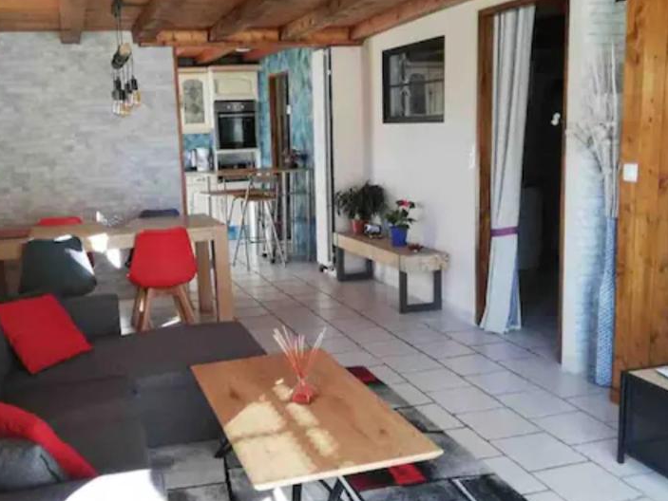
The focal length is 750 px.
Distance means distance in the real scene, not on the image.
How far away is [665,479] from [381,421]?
1420mm

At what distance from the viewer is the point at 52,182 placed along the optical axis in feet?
22.2

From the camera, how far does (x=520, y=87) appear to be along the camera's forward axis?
5194mm

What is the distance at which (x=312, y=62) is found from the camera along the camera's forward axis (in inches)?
305

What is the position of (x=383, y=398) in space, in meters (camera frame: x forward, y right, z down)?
(4.16, 0.27, 0.81)

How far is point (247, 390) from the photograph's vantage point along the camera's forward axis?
295 cm

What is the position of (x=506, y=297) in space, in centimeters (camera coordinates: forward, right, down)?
(542, 121, 33)

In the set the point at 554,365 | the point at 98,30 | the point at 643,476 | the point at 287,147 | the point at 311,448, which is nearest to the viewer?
the point at 311,448

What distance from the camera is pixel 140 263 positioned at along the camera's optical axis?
16.4 feet

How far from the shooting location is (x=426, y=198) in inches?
248

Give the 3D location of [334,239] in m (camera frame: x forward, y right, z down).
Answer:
(7.52, 0.00, -0.11)

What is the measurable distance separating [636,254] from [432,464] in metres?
1.50

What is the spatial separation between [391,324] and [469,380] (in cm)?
131

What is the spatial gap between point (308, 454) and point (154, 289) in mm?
2976

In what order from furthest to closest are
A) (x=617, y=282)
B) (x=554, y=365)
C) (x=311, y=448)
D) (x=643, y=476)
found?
1. (x=554, y=365)
2. (x=617, y=282)
3. (x=643, y=476)
4. (x=311, y=448)

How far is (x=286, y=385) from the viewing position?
9.85ft

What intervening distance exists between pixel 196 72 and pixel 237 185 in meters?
1.85

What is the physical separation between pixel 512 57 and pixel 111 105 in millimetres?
3666

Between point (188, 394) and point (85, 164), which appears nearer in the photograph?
point (188, 394)

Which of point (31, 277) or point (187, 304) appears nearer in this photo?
point (31, 277)

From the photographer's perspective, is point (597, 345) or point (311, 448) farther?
point (597, 345)

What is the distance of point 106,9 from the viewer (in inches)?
220

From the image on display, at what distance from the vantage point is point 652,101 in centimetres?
368
